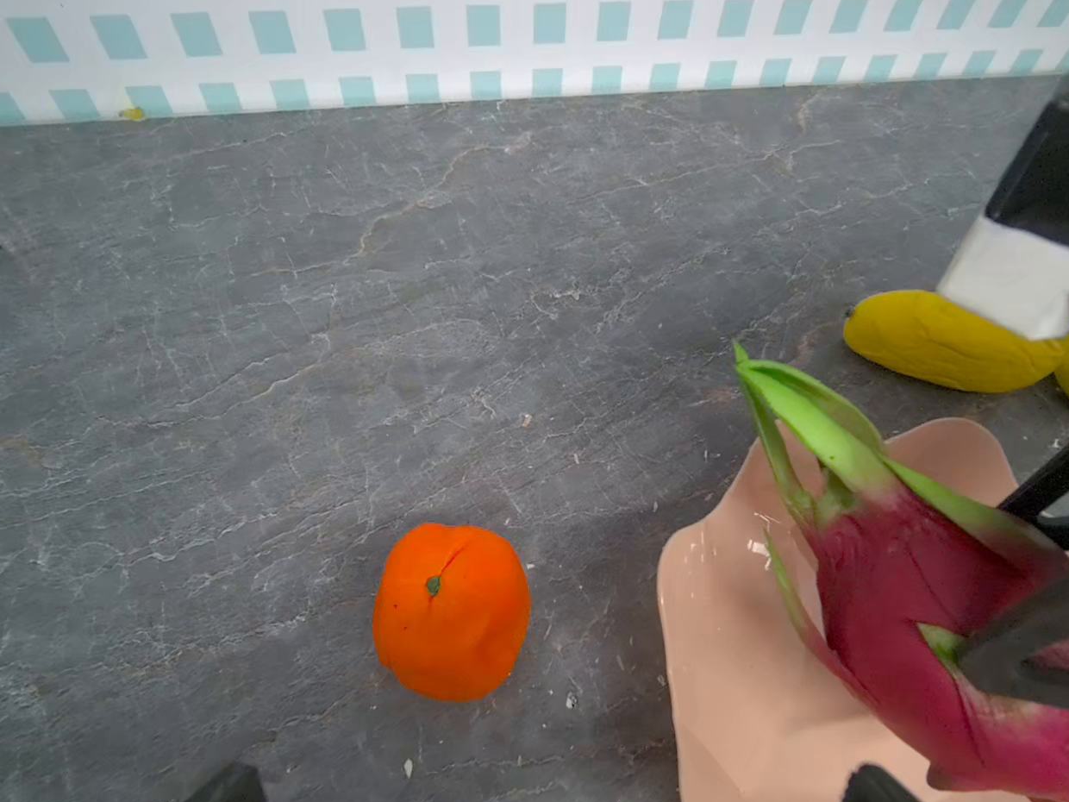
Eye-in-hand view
Query: If y coordinates were measured upward from the bottom edge of the photo, which of the dragon fruit at pixel column 926, row 559 or the smooth yellow fruit at pixel column 909, row 332 would have the smaller y?
Result: the dragon fruit
Query: From the camera's view, the space between the orange fruit at pixel column 454, row 598 and the smooth yellow fruit at pixel column 909, row 332 lies on which side of the orange fruit at pixel column 454, row 598, right or left?
Result: right
Query: Would it be a mistake to describe the dragon fruit at pixel column 926, row 559 as being to the right of the orange fruit at pixel column 454, row 598 in this photo?
Result: no
Query: With only the camera's flash as light, would the smooth yellow fruit at pixel column 909, row 332 receive less flash light than the dragon fruit at pixel column 926, row 559?
Result: yes
